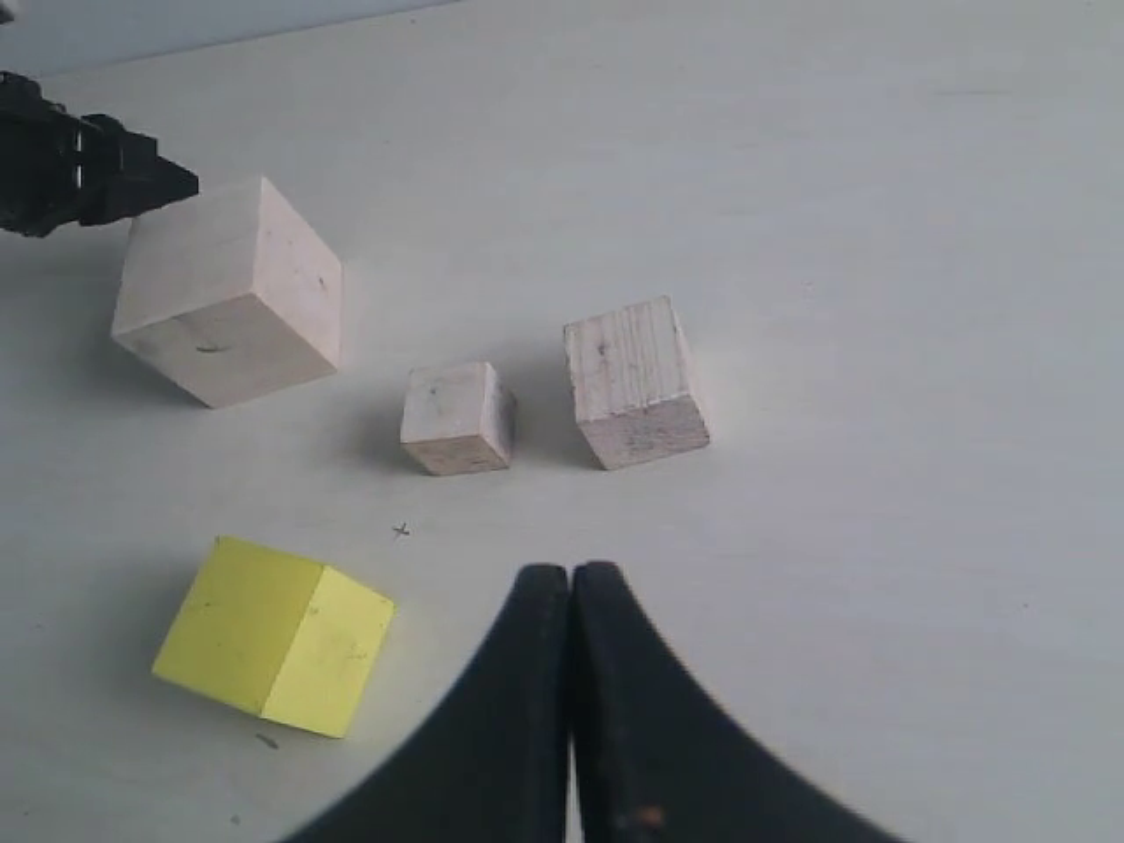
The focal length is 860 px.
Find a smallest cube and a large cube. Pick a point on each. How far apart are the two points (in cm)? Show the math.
Smallest cube: pixel (459, 420), depth ≈ 38.4 cm
Large cube: pixel (232, 288), depth ≈ 41.4 cm
Difference in the image plane ≈ 12.7 cm
Depth difference = 41.4 - 38.4 = 3.0 cm
Distance = √(difference in the image plane² + depth difference²) = √(12.7² + 3.0²) = 13.0 cm
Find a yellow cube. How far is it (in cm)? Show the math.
Pixel: (274, 636)
Opposite edges: (187, 599), (370, 672)
Apparent size = √((370 - 187)² + (672 - 599)²) = 197 px
Actual size ≈ 8.2 cm
Depth = focal length · actual size / apparent size = 860 · 8.2 / 197 = 35.8 cm
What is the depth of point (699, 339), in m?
0.408
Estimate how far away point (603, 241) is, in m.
0.457
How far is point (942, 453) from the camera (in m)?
0.345
